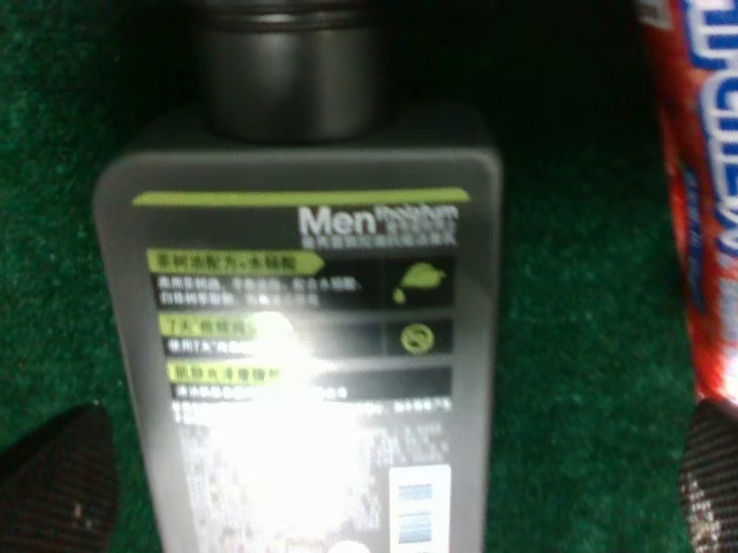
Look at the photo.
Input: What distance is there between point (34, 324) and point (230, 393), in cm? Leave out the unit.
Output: 6.0
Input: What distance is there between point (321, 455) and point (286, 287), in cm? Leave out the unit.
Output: 3.2
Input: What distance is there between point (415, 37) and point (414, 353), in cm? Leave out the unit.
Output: 5.6
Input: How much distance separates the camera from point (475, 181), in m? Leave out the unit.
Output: 0.102
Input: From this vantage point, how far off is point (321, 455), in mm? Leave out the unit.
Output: 120
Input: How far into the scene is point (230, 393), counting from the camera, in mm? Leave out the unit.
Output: 115
